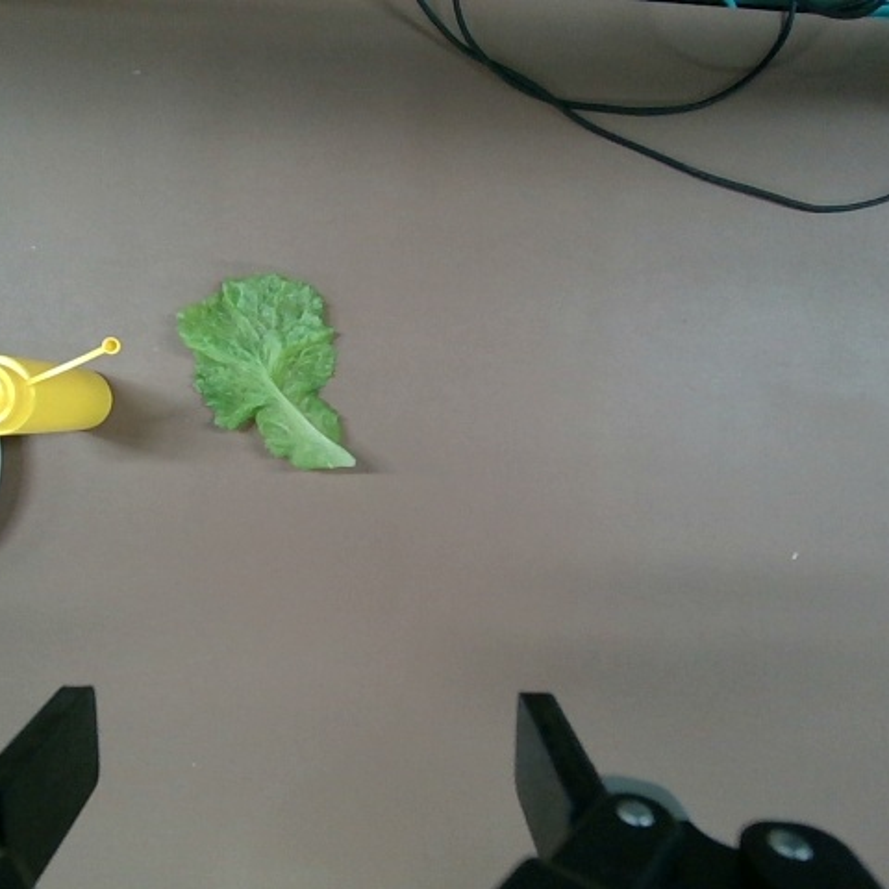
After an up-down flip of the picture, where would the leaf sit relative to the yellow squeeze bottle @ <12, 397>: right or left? Right
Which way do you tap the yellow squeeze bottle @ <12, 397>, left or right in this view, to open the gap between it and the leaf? Left
